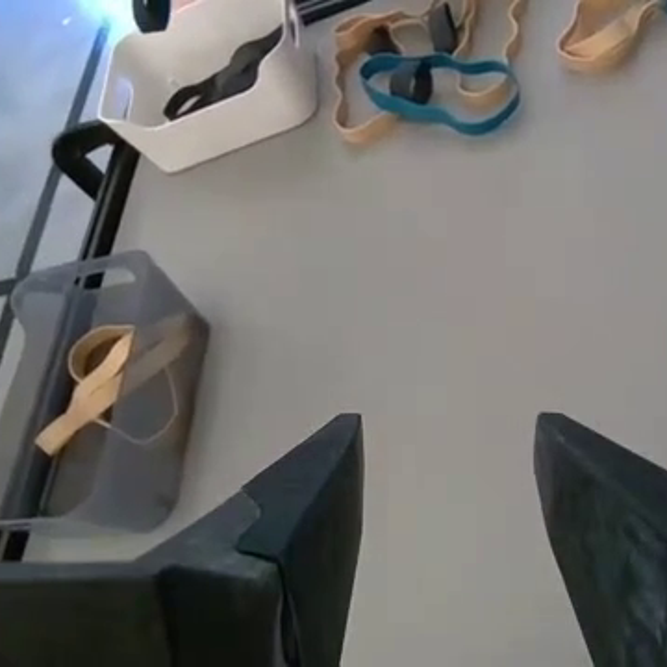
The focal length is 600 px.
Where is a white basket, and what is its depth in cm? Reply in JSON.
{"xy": [162, 62], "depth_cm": 63.7}
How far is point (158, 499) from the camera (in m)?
0.403
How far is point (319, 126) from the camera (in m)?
0.557
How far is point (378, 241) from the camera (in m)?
0.469
